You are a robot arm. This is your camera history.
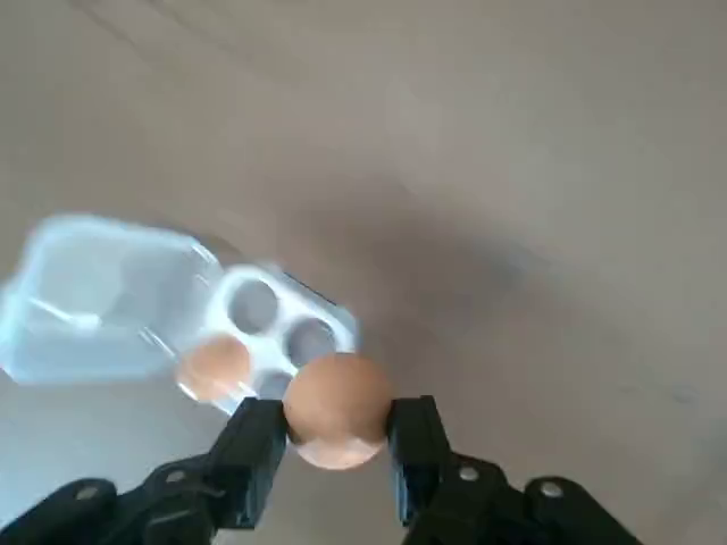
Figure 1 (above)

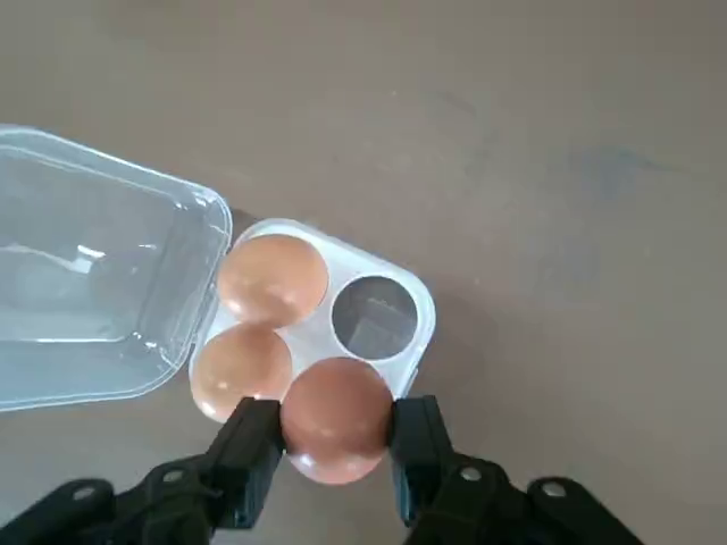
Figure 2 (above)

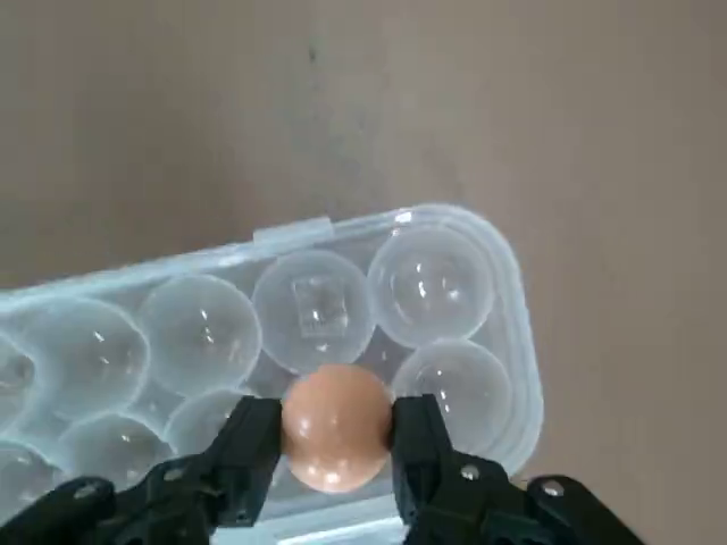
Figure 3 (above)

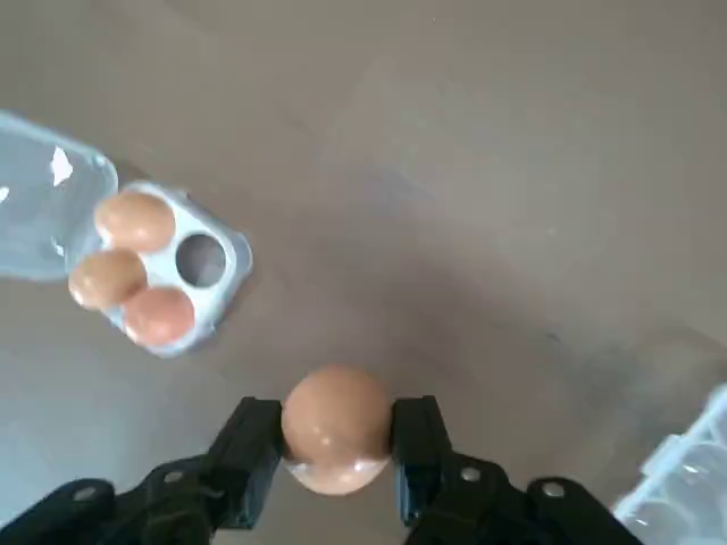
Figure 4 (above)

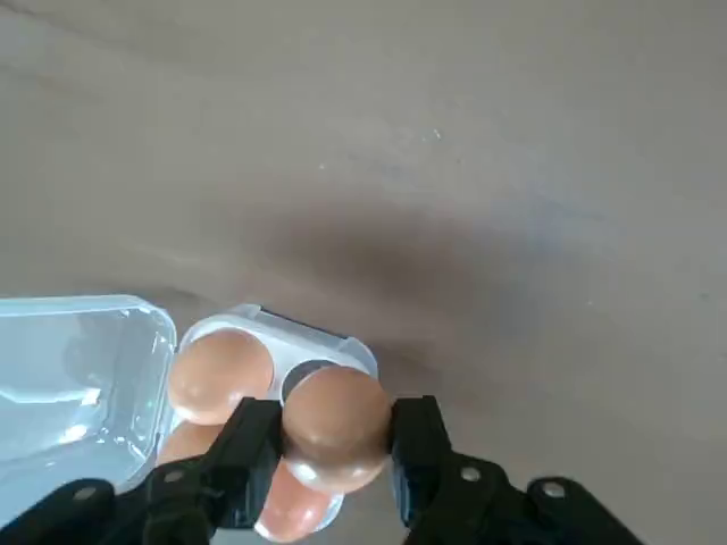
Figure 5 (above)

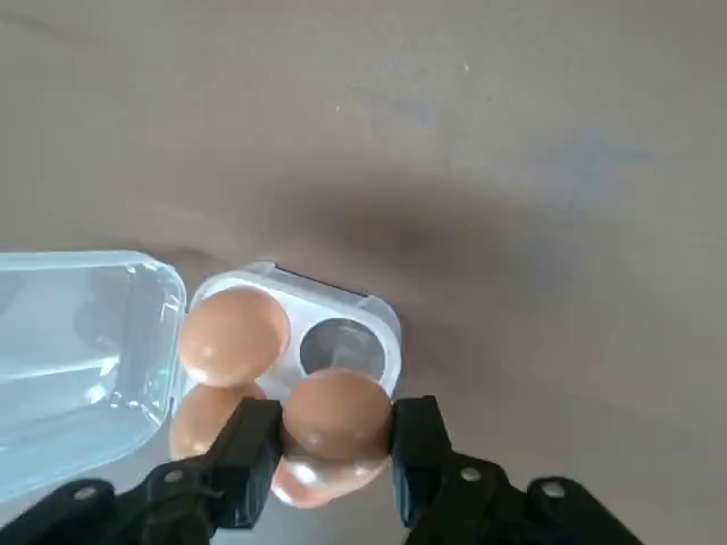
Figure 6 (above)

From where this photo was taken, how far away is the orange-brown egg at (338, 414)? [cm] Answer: 12.3
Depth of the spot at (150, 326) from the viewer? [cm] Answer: 21.3
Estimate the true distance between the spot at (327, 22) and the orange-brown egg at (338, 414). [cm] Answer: 17.3
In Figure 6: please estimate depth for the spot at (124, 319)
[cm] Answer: 21.1
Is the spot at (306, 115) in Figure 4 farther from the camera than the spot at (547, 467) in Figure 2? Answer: Yes.
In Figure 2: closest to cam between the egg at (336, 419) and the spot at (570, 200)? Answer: egg at (336, 419)
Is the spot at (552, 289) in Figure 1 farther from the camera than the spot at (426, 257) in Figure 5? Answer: Yes.
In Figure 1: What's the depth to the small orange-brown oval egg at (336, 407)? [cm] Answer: 12.5
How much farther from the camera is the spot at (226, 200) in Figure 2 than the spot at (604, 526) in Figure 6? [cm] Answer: 16.2
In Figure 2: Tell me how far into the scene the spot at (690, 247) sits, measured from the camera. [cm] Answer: 22.4
